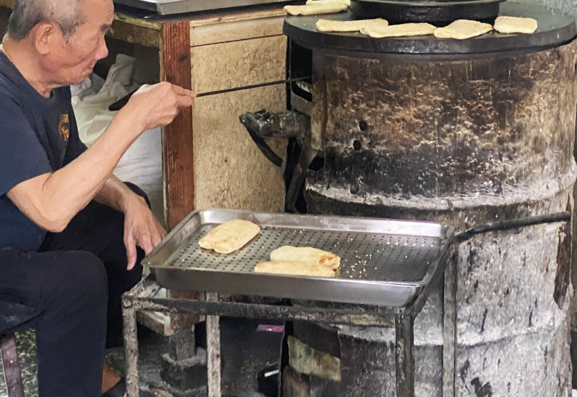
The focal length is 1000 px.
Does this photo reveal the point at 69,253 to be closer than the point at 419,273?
No

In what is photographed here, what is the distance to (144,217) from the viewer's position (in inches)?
117

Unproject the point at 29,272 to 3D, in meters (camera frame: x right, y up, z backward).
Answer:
(-0.70, -0.20, -2.71)

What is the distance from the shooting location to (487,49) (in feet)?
7.95

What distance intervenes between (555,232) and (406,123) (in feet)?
1.78

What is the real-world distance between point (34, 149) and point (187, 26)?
0.77 metres

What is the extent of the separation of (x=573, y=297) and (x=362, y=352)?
93 centimetres

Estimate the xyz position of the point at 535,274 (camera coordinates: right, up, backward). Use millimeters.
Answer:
(664, -204, -2671)

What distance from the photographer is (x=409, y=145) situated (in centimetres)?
253

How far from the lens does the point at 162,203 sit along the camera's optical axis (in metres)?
3.63

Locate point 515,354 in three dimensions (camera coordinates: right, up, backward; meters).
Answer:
(0.62, -0.42, -2.69)

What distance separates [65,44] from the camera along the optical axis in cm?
262

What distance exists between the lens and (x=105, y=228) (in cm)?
314

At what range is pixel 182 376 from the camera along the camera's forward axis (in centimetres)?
336

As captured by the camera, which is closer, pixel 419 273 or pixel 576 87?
pixel 419 273

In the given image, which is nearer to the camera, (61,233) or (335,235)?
(335,235)

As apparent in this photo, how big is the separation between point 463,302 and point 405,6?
2.61 ft

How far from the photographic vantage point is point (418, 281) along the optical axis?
2.09 m

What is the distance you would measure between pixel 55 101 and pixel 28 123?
0.29 meters

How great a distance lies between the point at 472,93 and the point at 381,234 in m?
0.42

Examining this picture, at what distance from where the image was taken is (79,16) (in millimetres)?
2591
